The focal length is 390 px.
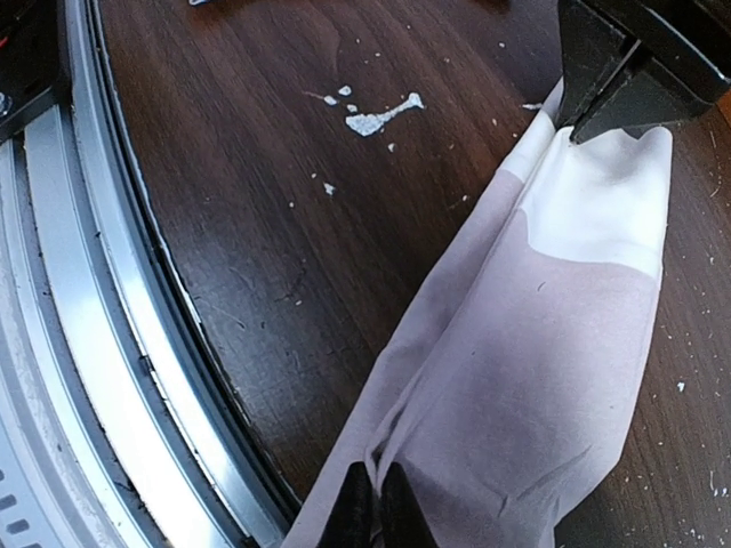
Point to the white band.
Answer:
(595, 194)

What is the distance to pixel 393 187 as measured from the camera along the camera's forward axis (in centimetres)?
13.4

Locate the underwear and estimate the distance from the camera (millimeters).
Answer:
[537,378], 120 millimeters

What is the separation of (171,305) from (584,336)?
0.470ft

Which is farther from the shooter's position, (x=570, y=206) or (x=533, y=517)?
(x=570, y=206)

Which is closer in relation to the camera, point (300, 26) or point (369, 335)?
point (369, 335)

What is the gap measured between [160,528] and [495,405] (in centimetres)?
12.4

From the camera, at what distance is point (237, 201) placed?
0.127 m

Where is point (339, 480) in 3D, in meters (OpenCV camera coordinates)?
(-0.010, 0.065, 0.108)

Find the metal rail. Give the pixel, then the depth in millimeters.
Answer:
(103, 341), 112 millimeters

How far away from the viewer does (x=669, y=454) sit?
0.125 metres

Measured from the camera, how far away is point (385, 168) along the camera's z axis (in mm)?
135

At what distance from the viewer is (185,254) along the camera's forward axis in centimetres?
12.2

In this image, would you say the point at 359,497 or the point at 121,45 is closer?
the point at 359,497

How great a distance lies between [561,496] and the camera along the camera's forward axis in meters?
0.108

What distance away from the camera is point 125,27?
13.8 centimetres

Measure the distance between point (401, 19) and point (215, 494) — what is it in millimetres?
206

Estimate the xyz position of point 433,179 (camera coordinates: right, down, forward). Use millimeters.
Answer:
(23, -33, 136)

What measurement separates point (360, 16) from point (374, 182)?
0.086 metres

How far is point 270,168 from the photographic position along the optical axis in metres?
0.130
